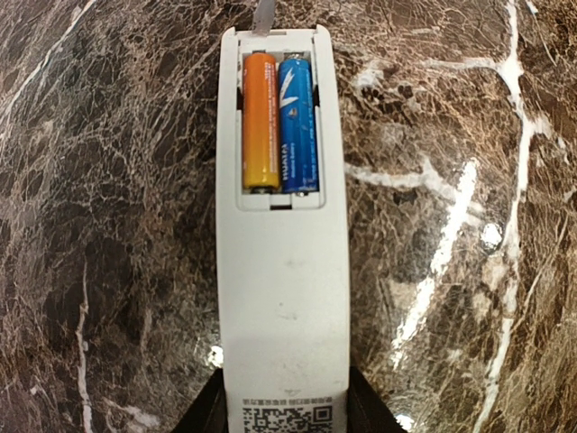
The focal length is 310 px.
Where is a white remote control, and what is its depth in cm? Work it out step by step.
Position in the image: (284, 289)
Endpoints: (216, 219), (346, 215)
Size in pixels = √((346 - 216)² + (219 - 215)²) = 130 px
Real size ≈ 3.5 cm
Distance = focal length · real size / size in pixels = 310 · 3.5 / 130 = 8.3 cm
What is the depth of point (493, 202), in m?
0.095
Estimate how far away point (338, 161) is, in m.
0.083
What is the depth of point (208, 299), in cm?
10.3
